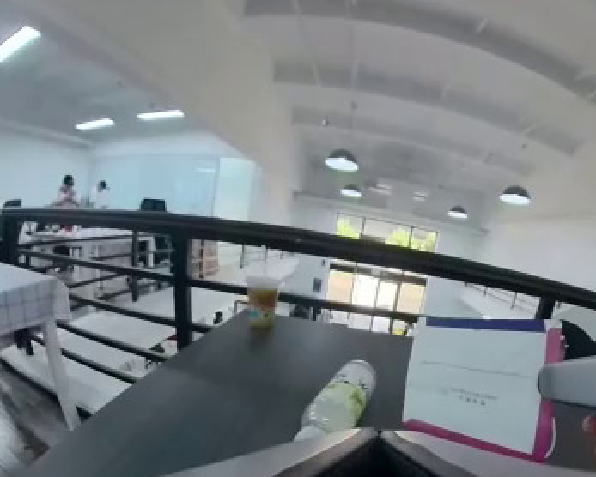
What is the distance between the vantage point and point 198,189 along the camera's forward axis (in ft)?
17.967

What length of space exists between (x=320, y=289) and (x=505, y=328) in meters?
7.932

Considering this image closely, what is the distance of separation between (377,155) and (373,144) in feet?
1.267

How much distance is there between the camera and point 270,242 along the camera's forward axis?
2.945 feet

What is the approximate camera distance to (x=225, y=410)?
33.3 centimetres

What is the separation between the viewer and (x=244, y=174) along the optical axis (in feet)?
18.258

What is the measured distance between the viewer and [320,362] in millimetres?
506

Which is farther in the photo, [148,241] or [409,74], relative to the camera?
[409,74]

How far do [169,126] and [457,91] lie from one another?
17.472ft

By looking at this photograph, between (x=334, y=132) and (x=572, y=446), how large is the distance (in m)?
6.418

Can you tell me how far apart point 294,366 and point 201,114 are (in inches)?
138.58

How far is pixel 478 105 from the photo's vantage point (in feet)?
12.253

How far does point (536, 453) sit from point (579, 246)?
5.483 m

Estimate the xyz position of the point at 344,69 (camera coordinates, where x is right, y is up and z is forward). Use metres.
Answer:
(0.606, 2.828, 4.120)

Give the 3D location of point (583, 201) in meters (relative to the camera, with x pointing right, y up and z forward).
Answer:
(4.808, 1.029, 2.918)

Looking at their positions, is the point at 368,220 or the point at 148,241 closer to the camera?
the point at 148,241

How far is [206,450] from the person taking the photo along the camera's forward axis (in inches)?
9.99

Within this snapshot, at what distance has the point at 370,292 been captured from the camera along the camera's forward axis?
7732mm

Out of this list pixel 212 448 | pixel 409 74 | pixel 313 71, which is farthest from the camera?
pixel 313 71

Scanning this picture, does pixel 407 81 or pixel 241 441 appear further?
pixel 407 81

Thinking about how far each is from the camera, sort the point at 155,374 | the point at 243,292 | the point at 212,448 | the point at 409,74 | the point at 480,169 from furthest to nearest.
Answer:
the point at 480,169 → the point at 409,74 → the point at 243,292 → the point at 155,374 → the point at 212,448

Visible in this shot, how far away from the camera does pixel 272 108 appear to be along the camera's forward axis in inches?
194.24

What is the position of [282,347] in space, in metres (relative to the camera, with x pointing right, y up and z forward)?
(-0.044, -0.245, 0.570)
